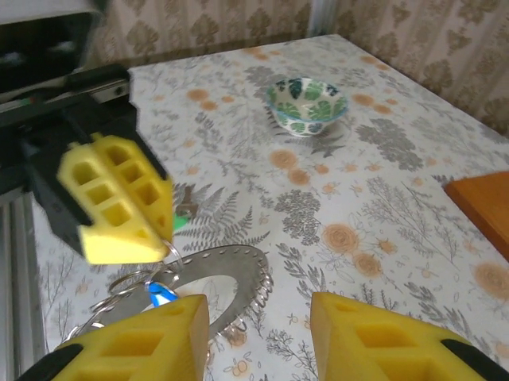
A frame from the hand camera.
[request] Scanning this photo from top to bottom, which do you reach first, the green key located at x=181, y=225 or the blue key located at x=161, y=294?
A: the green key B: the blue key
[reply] A: the green key
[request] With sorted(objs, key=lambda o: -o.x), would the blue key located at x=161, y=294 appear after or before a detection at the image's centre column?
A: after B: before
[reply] A: after
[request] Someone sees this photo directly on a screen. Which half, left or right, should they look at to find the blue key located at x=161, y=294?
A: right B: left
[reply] B: left
